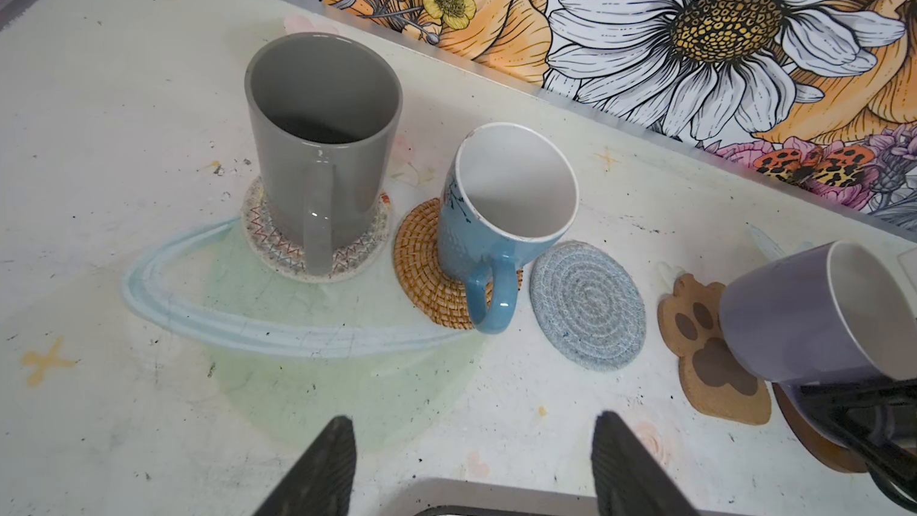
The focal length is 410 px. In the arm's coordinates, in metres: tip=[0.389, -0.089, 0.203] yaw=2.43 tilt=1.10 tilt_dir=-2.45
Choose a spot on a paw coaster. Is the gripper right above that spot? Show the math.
Paw coaster: pixel (702, 342)
Where the gripper would land: (369, 487)
Gap right in the image: about 0.279 m
Gap up in the image: about 0.105 m
Image right, in the arm's axes = (cos(yaw), sin(yaw)) = (cos(2.43), sin(2.43)) = (-0.757, 0.653)
Image up, in the arm's axes = (-sin(yaw), cos(yaw)) = (-0.653, -0.757)
Move = gap right * image right + gap up * image up = 0.279 * (-0.757, 0.653) + 0.105 * (-0.653, -0.757) = (-0.280, 0.103) m
Target = tip + move = (0.389, -0.089) + (-0.280, 0.103) = (0.109, 0.014) m
Distance to move = sqrt((-0.280)^2 + 0.103^2) = 0.298 m
Lined up (within 0.02 m)? 0.298 >= 0.02, so no
